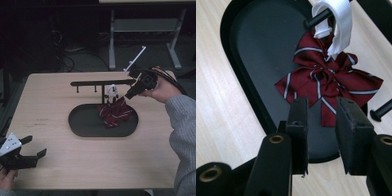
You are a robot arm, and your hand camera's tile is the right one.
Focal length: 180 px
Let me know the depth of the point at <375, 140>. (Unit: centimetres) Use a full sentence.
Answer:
The point at <375, 140> is at a depth of 6.8 centimetres.
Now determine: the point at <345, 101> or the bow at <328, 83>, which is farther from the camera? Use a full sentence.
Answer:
In this photo, of the point at <345, 101> and the bow at <328, 83>, the more distant one is the bow at <328, 83>.
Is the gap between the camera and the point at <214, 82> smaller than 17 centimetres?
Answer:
no
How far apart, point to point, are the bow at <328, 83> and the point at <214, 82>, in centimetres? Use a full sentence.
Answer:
The distance separating the bow at <328, 83> and the point at <214, 82> is roughly 19.1 centimetres.
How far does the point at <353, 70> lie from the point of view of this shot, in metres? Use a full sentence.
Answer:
The distance from the camera to the point at <353, 70> is 0.228 metres.
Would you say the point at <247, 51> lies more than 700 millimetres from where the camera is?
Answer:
no
